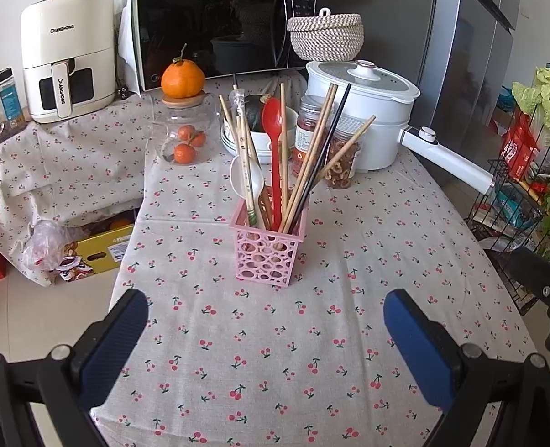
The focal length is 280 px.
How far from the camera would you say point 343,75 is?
1.531ft

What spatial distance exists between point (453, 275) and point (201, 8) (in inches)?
26.78

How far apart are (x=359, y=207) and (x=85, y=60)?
0.626 metres

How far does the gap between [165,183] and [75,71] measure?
33.2cm

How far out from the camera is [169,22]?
1.396ft

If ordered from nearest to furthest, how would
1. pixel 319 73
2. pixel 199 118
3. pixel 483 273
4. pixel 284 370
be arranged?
pixel 284 370
pixel 483 273
pixel 319 73
pixel 199 118

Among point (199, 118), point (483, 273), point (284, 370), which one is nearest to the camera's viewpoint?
point (284, 370)

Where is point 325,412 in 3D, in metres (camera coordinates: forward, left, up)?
(0.237, -0.053, -0.194)

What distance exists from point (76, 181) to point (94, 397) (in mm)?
642

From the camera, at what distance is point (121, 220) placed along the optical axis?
66.8 centimetres

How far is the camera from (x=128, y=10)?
38.9 centimetres

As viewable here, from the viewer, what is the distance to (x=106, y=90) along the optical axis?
501 mm

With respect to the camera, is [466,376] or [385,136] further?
[385,136]

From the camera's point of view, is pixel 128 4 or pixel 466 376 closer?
pixel 466 376

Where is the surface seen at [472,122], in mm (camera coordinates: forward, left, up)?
(867, -798, 392)

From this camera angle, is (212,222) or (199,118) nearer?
(212,222)

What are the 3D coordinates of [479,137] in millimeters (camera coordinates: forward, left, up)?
(1042, -992, 401)

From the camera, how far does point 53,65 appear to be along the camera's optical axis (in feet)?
1.126

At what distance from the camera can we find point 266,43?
0.585m

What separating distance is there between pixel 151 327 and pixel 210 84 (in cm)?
56.4

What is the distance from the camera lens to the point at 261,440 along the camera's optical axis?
0.696 feet

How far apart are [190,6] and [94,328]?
597 mm

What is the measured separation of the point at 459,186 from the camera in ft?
3.548
